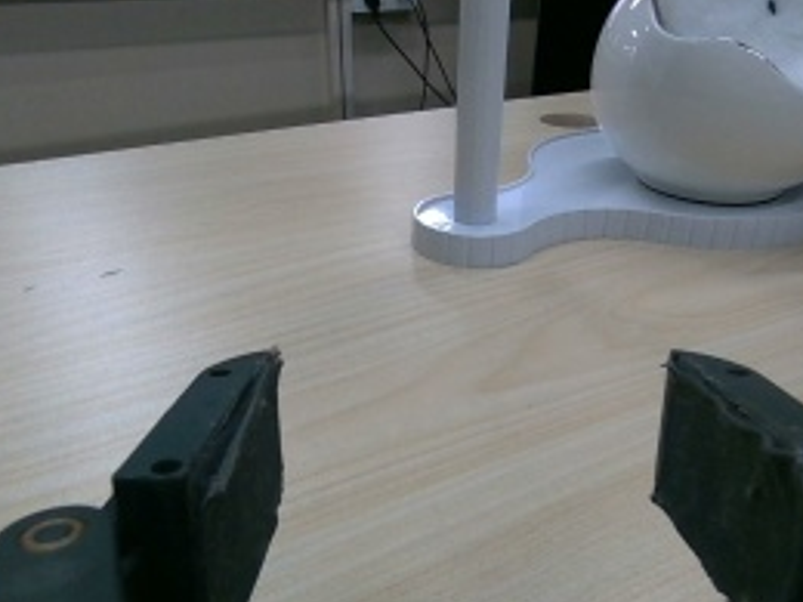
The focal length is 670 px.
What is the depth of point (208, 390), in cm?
8.7
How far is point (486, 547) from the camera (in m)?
0.164
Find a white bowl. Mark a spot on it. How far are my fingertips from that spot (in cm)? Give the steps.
Where the fingertips would meet: pixel (473, 393), depth ≈ 11.4 cm
White bowl: pixel (724, 137), depth ≈ 29.3 cm
Ahead = object depth - fingertip depth = 29.3 - 11.4 = 17.9 cm
Right of the fingertips ≈ 12.6 cm
Down from the fingertips ≈ -10.1 cm
Distance = √(ahead² + right² + down²) = √(17.9² + 12.6² + (-10.1)²) = 24.1 cm
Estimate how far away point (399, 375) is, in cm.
22.6
